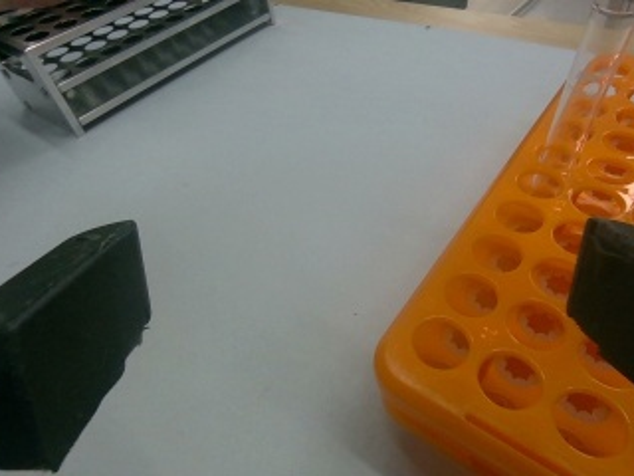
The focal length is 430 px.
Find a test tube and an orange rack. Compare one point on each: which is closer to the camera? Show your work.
Test tube: at (567, 145), depth ≈ 18.7 cm
Orange rack: at (500, 383), depth ≈ 13.4 cm
Depths: 13.4 < 18.7
Closer: orange rack
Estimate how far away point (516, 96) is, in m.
0.321
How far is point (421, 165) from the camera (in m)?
0.280
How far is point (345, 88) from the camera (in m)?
0.356
